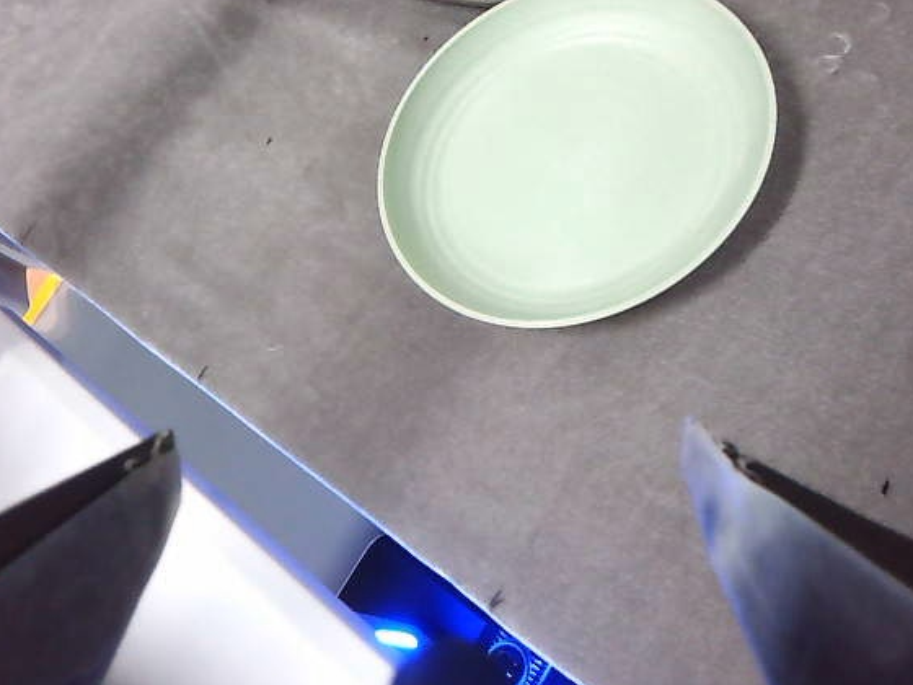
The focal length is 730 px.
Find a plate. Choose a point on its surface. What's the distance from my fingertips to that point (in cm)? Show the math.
Where the fingertips would meet: pixel (439, 451), depth ≈ 13.4 cm
Plate: pixel (577, 149), depth ≈ 38.2 cm
Ahead = object depth - fingertip depth = 38.2 - 13.4 = 24.8 cm
Right of the fingertips ≈ 7.2 cm
Down from the fingertips ≈ -10.9 cm
Distance = sqrt(ahead^2 + right^2 + down^2) = sqrt(24.8^2 + 7.2^2 + (-10.9)^2) = 28.0 cm
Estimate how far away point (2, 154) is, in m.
0.592
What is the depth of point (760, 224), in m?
0.333
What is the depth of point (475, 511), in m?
0.339
